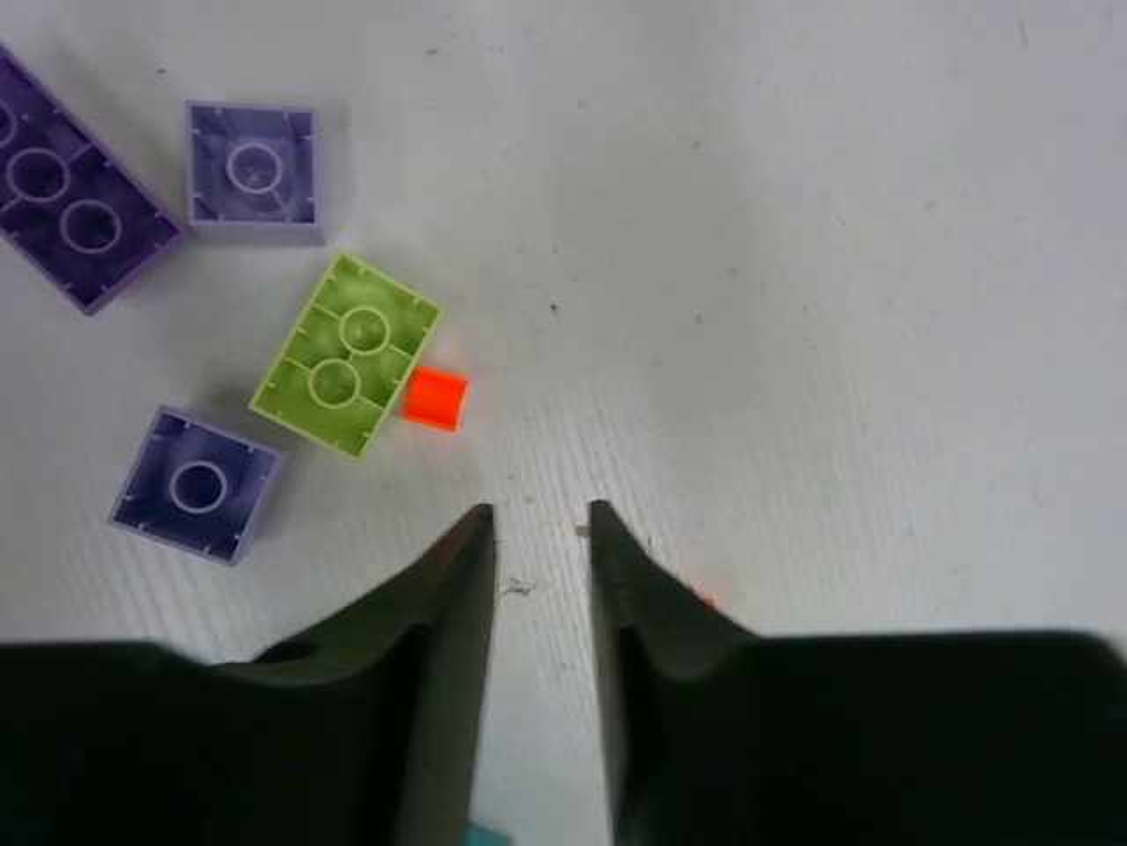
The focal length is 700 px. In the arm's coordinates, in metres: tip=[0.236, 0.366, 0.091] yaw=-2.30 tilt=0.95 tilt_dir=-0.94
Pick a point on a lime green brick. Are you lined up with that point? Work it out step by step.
Lime green brick: pixel (358, 339)
Spot straight below the gripper: (493, 501)
Error right in the image ≈ -0.039 m
Error up in the image ≈ 0.045 m
Image right, in the arm's axes = (cos(yaw), sin(yaw)) = (cos(-2.30), sin(-2.30)) = (-0.666, -0.746)
Image up, in the arm's axes = (-sin(yaw), cos(yaw)) = (0.746, -0.666)
Move = error right × image right + error up × image up = -0.039 × (-0.666, -0.746) + 0.045 × (0.746, -0.666) = (0.060, -0.001) m
Goal = tip + move = (0.236, 0.366) + (0.060, -0.001) = (0.296, 0.365) m
Distance to move = √(0.060² + (-0.001)²) = 0.060 m
Lined up (within 0.02 m)? 0.060 ≥ 0.02, so no
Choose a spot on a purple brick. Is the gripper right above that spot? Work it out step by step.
Purple brick: pixel (80, 219)
Spot straight below the gripper: (493, 501)
Error right in the image ≈ -0.106 m
Error up in the image ≈ 0.073 m
Image right, in the arm's axes = (cos(yaw), sin(yaw)) = (cos(-2.30), sin(-2.30)) = (-0.666, -0.746)
Image up, in the arm's axes = (-sin(yaw), cos(yaw)) = (0.746, -0.666)
Move = error right × image right + error up × image up = -0.106 × (-0.666, -0.746) + 0.073 × (0.746, -0.666) = (0.125, 0.030) m
Goal = tip + move = (0.236, 0.366) + (0.125, 0.030) = (0.361, 0.396) m
Distance to move = √(0.125² + 0.030²) = 0.129 m
Lined up (within 0.02 m)? 0.129 ≥ 0.02, so no
